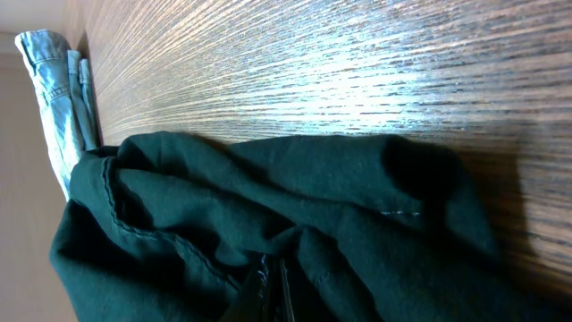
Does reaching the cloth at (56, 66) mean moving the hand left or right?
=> left
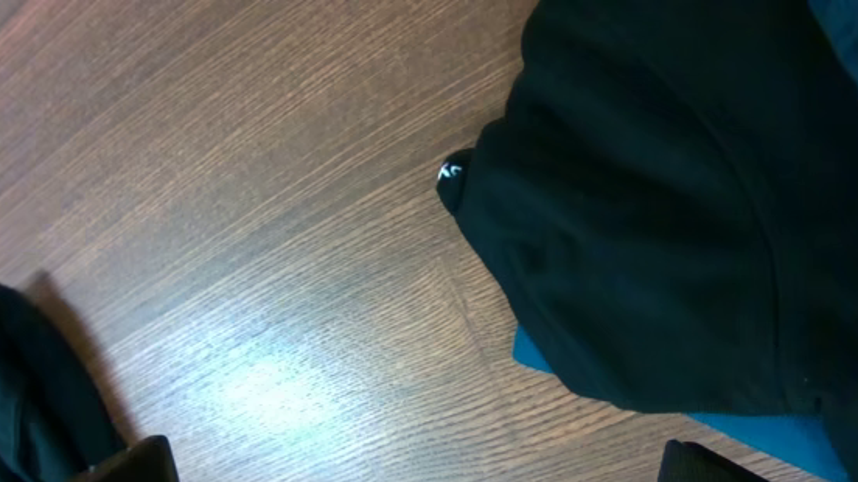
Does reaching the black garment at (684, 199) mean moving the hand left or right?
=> right
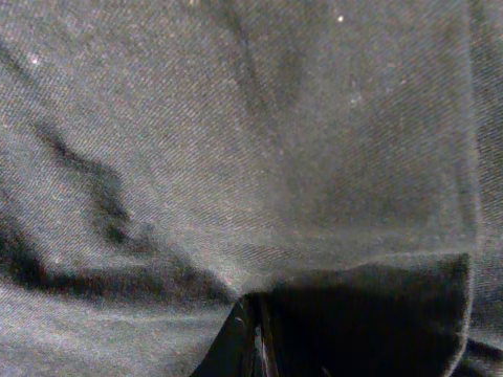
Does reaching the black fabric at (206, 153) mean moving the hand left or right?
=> left
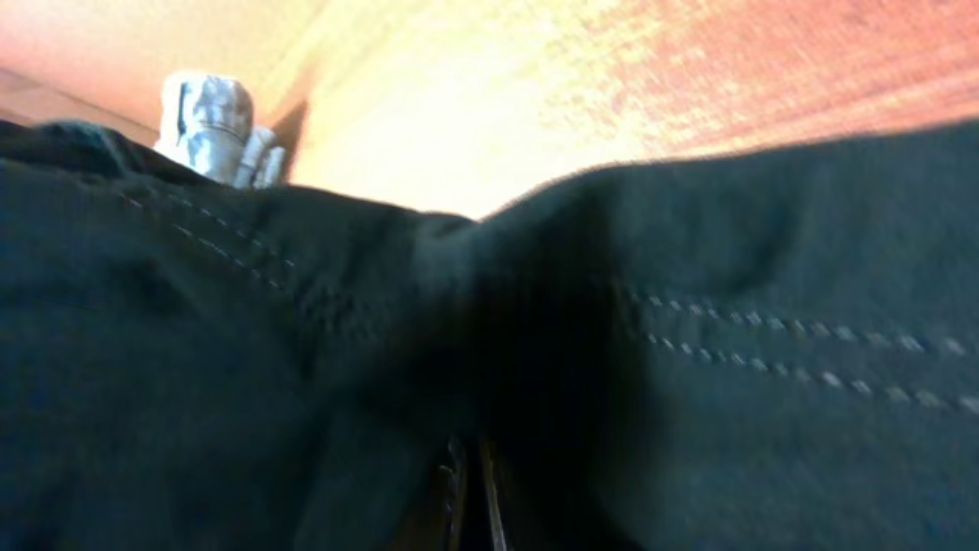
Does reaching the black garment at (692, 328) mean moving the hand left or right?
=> right
